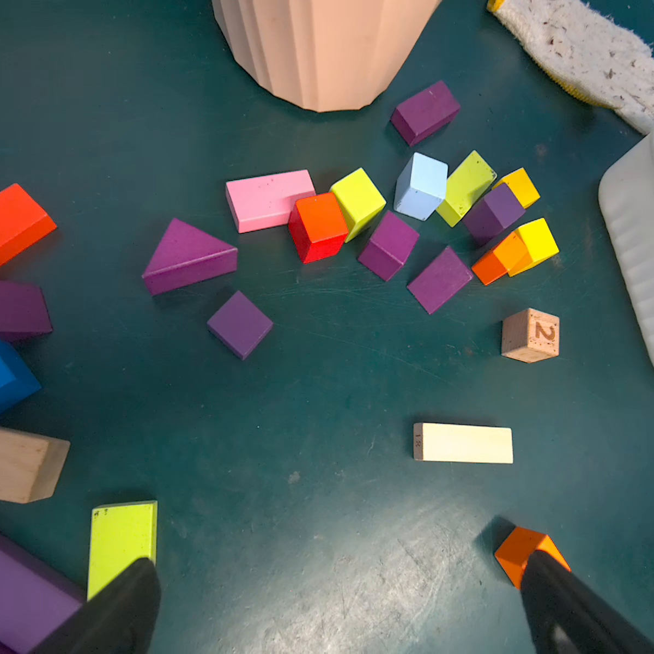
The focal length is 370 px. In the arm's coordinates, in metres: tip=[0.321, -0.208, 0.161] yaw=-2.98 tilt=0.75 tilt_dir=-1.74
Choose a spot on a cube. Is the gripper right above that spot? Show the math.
Cube: at (238, 325)
Where the gripper would land: (270, 497)
Gap right in the image ≈ -0.026 m
Gap up in the image ≈ 0.098 m
Image right, in the arm's axes = (cos(yaw), sin(yaw)) = (cos(-2.98), sin(-2.98)) = (-0.987, -0.161)
Image up, in the arm's axes = (-sin(yaw), cos(yaw)) = (0.161, -0.987)
Move = gap right · image right + gap up · image up = -0.026 · (-0.987, -0.161) + 0.098 · (0.161, -0.987) = (0.041, -0.093) m
New position = tip + move = (0.321, -0.208) + (0.041, -0.093) = (0.362, -0.301) m
Distance to move = √(0.041² + (-0.093)²) = 0.102 m
Lined up (within 0.02 m)? 0.102 ≥ 0.02, so no
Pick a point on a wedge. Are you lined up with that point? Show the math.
Wedge: at (187, 258)
Where the gripper would land: (270, 497)
Gap right in the image ≈ -0.057 m
Gap up in the image ≈ 0.129 m
Image right, in the arm's axes = (cos(yaw), sin(yaw)) = (cos(-2.98), sin(-2.98)) = (-0.987, -0.161)
Image up, in the arm's axes = (-sin(yaw), cos(yaw)) = (0.161, -0.987)
Move = gap right · image right + gap up · image up = -0.057 · (-0.987, -0.161) + 0.129 · (0.161, -0.987) = (0.077, -0.118) m
New position = tip + move = (0.321, -0.208) + (0.077, -0.118) = (0.398, -0.326) m
Distance to move = √(0.077² + (-0.118)²) = 0.141 m
Lined up (within 0.02 m)? 0.141 ≥ 0.02, so no
